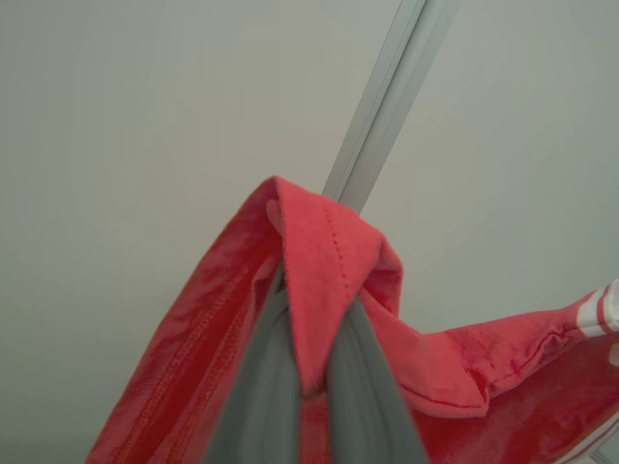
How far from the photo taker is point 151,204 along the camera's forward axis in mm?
311

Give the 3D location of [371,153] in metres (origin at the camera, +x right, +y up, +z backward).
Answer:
(0.072, 0.092, -0.365)

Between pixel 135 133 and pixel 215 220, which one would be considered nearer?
pixel 135 133

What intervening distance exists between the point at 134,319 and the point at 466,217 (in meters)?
0.454

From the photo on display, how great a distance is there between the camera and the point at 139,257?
0.329 metres

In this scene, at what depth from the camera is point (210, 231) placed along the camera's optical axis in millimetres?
342

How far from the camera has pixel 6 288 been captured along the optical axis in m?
0.300

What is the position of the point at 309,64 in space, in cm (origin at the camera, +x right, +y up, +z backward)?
(0.0, 16.4, -30.2)

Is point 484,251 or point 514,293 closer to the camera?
point 484,251

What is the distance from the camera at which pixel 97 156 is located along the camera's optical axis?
27.9cm

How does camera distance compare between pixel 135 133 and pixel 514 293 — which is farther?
pixel 514 293

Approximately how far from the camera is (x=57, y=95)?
0.251 metres

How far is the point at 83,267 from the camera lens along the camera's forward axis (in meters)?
0.315

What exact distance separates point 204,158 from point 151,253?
4.52 inches

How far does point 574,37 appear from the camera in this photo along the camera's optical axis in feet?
1.273

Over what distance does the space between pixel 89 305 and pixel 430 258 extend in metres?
0.434

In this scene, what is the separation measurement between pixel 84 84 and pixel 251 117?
13.9 centimetres
